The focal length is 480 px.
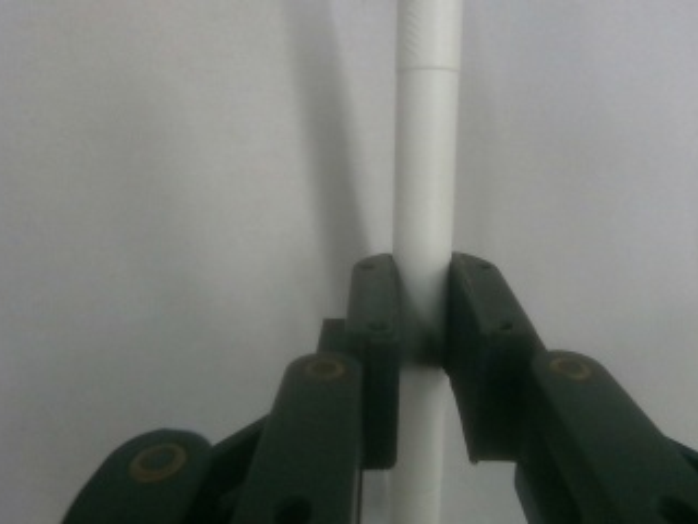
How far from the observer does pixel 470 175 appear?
144 mm

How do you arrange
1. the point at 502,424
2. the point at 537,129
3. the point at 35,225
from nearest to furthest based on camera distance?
the point at 502,424 → the point at 35,225 → the point at 537,129

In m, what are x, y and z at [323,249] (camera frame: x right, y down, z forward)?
(-0.007, -0.003, 0.137)

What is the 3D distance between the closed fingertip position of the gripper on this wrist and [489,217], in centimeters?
4.8

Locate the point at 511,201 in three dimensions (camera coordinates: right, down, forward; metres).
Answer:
(0.051, -0.019, 0.146)

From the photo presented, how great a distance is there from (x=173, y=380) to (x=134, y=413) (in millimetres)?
12

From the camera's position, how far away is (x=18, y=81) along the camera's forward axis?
0.121 metres

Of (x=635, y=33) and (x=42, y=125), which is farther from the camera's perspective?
(x=635, y=33)

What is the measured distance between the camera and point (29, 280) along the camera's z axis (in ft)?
0.398

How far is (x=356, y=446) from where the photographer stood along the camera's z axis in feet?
0.183

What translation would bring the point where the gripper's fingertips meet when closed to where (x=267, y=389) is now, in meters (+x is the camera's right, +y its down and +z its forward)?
(-0.038, 0.029, 0.021)

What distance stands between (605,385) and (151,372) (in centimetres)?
10.8

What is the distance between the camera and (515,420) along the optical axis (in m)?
0.074

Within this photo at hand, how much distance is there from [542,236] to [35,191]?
0.465 feet

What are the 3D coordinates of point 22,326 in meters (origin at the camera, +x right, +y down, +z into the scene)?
(-0.080, 0.016, 0.121)

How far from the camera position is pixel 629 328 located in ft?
0.503

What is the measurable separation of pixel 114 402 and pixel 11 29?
0.314 ft

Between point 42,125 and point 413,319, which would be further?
point 42,125

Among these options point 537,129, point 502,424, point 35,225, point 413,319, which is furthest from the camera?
point 537,129

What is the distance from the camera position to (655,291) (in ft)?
0.508

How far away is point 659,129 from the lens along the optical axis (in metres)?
0.154

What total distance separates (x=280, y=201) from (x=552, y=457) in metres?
0.097

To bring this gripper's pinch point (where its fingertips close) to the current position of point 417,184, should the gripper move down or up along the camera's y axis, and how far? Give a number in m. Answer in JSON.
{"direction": "up", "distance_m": 0.021}

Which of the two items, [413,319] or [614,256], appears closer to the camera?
[413,319]

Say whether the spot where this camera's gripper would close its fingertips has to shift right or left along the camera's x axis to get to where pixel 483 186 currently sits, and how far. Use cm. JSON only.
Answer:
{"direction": "right", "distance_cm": 2.6}

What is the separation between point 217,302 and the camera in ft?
0.426

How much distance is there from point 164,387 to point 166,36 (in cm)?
9.3
